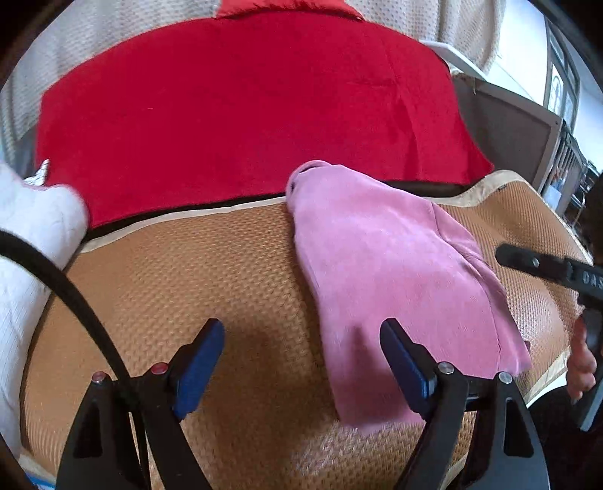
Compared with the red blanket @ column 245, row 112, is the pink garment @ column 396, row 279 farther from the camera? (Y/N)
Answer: N
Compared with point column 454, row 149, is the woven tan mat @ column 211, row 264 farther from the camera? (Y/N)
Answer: N
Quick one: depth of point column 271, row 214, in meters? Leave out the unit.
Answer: 0.377
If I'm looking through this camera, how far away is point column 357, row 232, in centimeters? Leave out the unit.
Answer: 21.8
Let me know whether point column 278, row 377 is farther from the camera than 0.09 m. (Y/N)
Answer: Y
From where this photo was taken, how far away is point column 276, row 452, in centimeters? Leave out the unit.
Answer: 14.9
